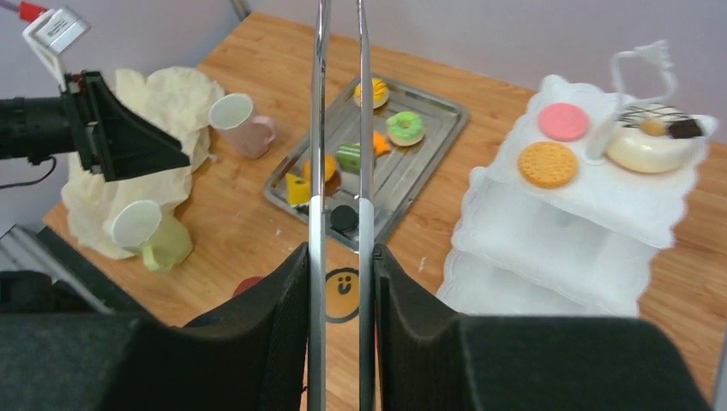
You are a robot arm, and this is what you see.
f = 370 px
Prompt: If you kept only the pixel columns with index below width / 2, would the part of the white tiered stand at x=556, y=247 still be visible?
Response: No

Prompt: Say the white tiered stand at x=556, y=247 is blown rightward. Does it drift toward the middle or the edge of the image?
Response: The edge

